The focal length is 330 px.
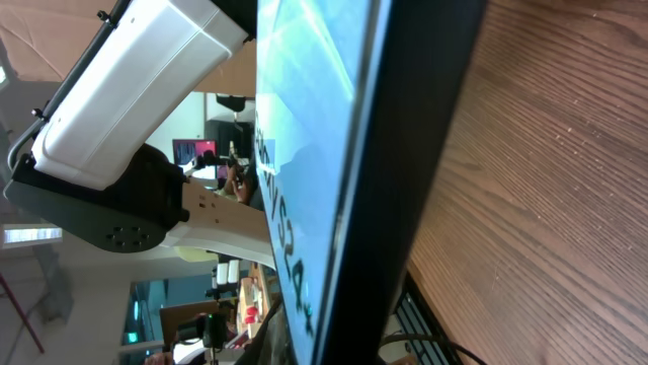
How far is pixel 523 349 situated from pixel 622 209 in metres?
0.160

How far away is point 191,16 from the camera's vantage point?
7.38 inches

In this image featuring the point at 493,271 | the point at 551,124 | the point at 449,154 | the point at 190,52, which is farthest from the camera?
the point at 449,154

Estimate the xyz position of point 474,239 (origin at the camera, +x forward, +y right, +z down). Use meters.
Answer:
(0.366, 0.172, 0.066)

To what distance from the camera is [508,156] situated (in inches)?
12.81

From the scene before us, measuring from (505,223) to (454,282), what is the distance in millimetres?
108

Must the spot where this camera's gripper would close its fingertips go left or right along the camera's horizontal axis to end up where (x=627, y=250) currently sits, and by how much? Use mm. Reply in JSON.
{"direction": "right", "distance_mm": 221}

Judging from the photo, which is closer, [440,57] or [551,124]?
[440,57]

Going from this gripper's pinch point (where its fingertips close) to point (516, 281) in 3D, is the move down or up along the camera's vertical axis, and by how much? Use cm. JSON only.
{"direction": "down", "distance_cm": 6.3}

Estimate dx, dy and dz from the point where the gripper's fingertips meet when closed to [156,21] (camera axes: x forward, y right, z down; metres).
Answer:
(0.093, -0.095, -0.127)

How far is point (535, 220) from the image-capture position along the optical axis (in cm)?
30.0

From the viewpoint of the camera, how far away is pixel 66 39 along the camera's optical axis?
0.661 m

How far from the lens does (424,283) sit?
1.473 feet

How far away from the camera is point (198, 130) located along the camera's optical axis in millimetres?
3360

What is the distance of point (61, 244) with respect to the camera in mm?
3489

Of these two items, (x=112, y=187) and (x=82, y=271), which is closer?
(x=112, y=187)

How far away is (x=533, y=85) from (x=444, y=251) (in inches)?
8.39

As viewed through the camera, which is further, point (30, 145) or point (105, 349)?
point (105, 349)

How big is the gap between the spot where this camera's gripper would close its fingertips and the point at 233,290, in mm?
2136

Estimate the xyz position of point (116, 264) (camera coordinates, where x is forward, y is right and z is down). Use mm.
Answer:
(3694, -2315, 943)

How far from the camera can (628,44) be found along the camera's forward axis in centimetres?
23.4

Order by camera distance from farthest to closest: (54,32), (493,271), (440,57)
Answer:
(54,32) > (493,271) > (440,57)

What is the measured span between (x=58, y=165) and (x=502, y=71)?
15.87 inches

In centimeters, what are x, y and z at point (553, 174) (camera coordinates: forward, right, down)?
(28.3, 20.2, -0.5)

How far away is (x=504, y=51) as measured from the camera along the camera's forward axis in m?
0.329

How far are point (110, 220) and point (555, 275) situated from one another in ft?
1.263

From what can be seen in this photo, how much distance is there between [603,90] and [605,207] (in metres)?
0.089
